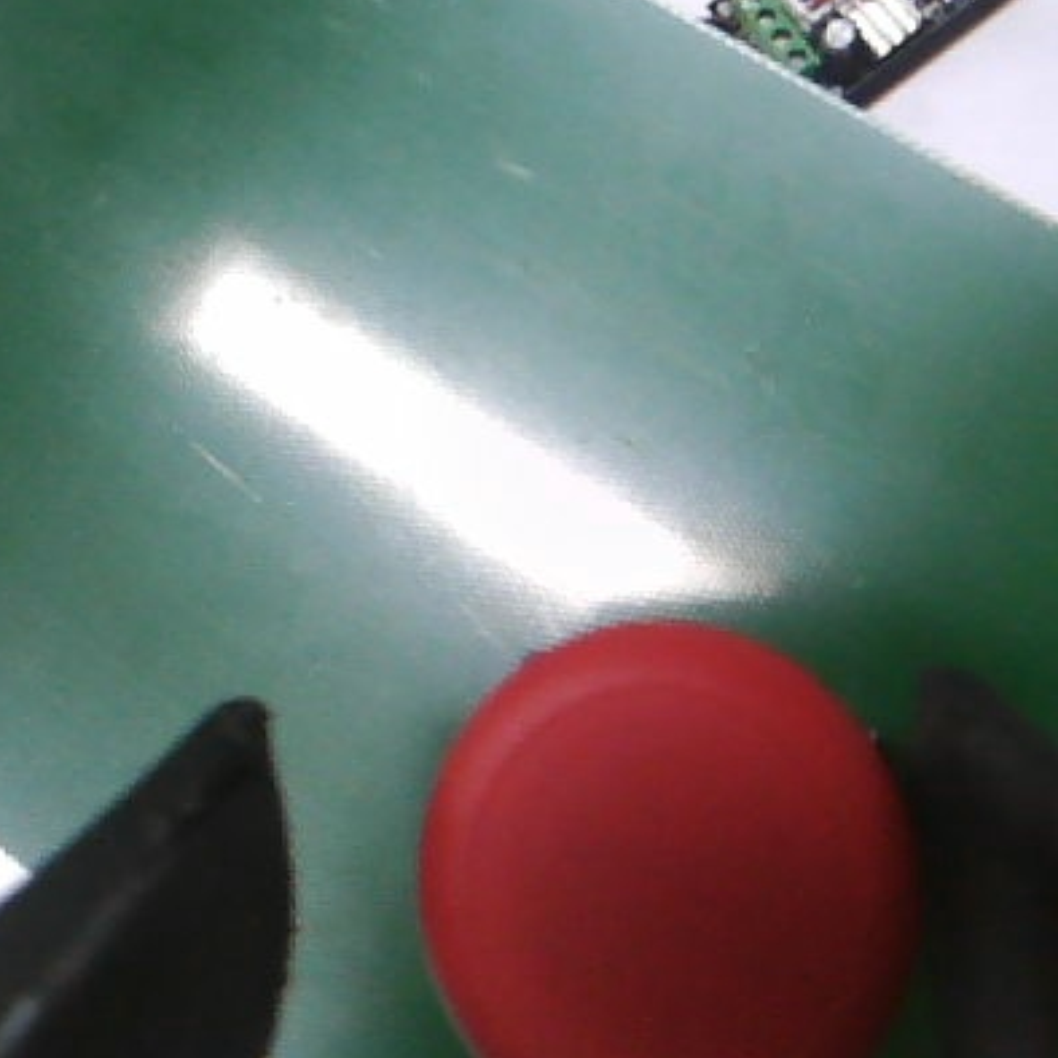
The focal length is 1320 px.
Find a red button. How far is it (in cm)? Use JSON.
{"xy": [669, 863], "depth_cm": 11.5}
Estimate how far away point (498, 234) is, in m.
0.186
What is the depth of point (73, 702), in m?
0.182
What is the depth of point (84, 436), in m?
0.188
